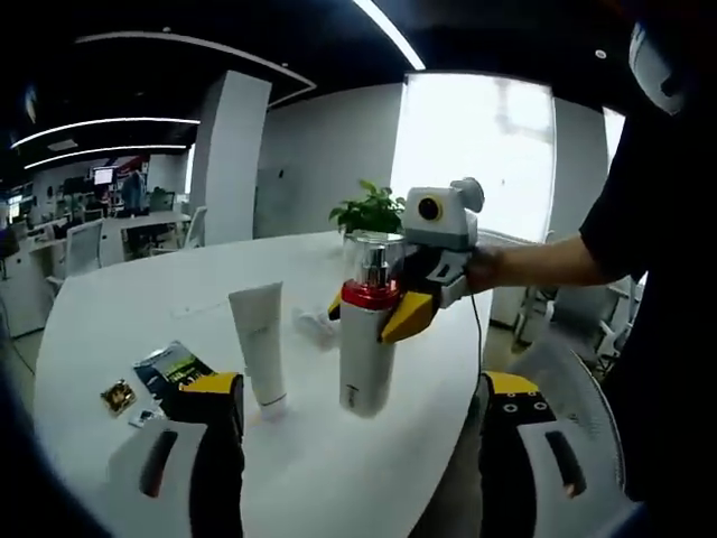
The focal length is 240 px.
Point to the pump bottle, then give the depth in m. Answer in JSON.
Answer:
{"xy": [369, 336], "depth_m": 0.165}

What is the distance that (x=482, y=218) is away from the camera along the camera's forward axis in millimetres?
2167

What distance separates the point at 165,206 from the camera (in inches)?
98.69

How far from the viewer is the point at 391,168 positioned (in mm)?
2518

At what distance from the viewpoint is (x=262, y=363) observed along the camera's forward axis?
22.6 cm

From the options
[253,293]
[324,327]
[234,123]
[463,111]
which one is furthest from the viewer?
[234,123]

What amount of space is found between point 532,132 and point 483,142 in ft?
1.947

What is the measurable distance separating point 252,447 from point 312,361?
0.198 metres

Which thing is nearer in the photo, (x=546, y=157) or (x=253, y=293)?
(x=253, y=293)

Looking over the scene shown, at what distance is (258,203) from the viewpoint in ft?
12.100

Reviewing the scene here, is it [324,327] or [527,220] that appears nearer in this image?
[324,327]

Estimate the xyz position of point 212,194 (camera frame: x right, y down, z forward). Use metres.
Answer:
(-1.820, -0.897, 2.339)

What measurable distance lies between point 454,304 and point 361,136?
2.614 m

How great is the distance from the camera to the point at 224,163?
233.3cm

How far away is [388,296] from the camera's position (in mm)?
161

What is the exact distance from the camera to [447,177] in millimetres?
2268

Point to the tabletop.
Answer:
(136, 304)

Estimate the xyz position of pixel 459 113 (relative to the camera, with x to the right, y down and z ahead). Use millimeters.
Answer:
(1053, -1685, 2015)

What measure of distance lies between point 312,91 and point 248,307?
3.873 meters
